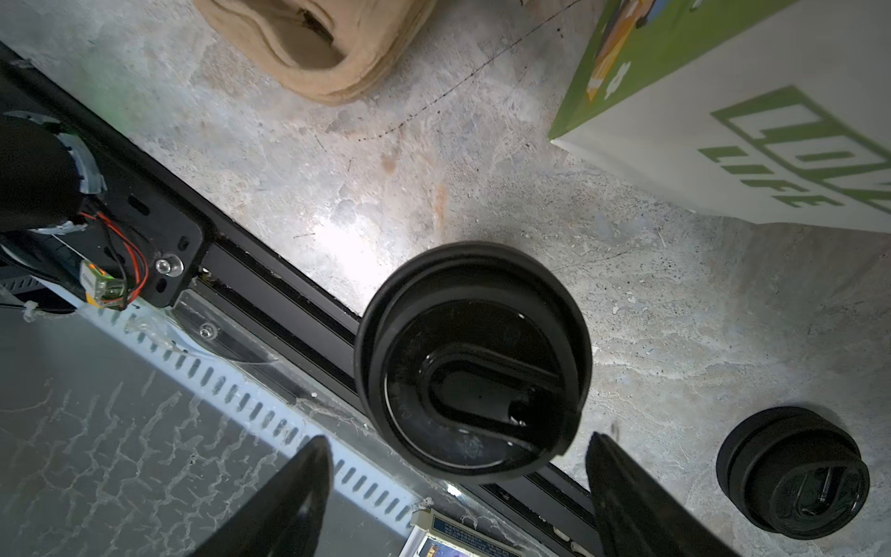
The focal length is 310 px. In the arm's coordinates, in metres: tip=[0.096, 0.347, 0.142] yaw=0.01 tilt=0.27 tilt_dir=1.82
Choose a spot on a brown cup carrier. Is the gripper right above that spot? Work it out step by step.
Brown cup carrier: pixel (329, 45)
Going straight down, the gripper lands at: (457, 427)
Error right in the image ≈ -0.078 m
Error up in the image ≈ 0.150 m
Image right, in the arm's axes = (cos(yaw), sin(yaw)) = (cos(0.01), sin(0.01)) = (1.000, 0.010)
Image up, in the arm's axes = (-sin(yaw), cos(yaw)) = (-0.010, 1.000)
Move = error right · image right + error up · image up = -0.078 · (1.000, 0.010) + 0.150 · (-0.010, 1.000) = (-0.080, 0.149) m
Target = tip + move = (0.096, 0.347) + (-0.080, 0.149) = (0.016, 0.496) m
Distance to move = √((-0.080)² + 0.149²) = 0.169 m
Lined up (within 0.02 m)? 0.169 ≥ 0.02, so no
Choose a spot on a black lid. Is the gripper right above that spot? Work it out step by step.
Black lid: pixel (474, 345)
Going straight down, the gripper lands at: (457, 427)
Error right in the image ≈ 0.005 m
Error up in the image ≈ 0.027 m
Image right, in the arm's axes = (cos(yaw), sin(yaw)) = (cos(0.01), sin(0.01)) = (1.000, 0.010)
Image up, in the arm's axes = (-sin(yaw), cos(yaw)) = (-0.010, 1.000)
Move = error right · image right + error up · image up = 0.005 · (1.000, 0.010) + 0.027 · (-0.010, 1.000) = (0.005, 0.027) m
Target = tip + move = (0.096, 0.347) + (0.005, 0.027) = (0.101, 0.374) m
Distance to move = √(0.005² + 0.027²) = 0.027 m
Lined up (within 0.02 m)? 0.027 ≥ 0.02, so no
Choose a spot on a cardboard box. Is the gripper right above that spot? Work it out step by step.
Cardboard box: pixel (725, 101)
Going straight down, the gripper lands at: (457, 427)
Error right in the image ≈ 0.072 m
Error up in the image ≈ 0.094 m
Image right, in the arm's axes = (cos(yaw), sin(yaw)) = (cos(0.01), sin(0.01)) = (1.000, 0.010)
Image up, in the arm's axes = (-sin(yaw), cos(yaw)) = (-0.010, 1.000)
Move = error right · image right + error up · image up = 0.072 · (1.000, 0.010) + 0.094 · (-0.010, 1.000) = (0.071, 0.095) m
Target = tip + move = (0.096, 0.347) + (0.071, 0.095) = (0.167, 0.442) m
Distance to move = √(0.071² + 0.095²) = 0.119 m
Lined up (within 0.02 m)? 0.119 ≥ 0.02, so no
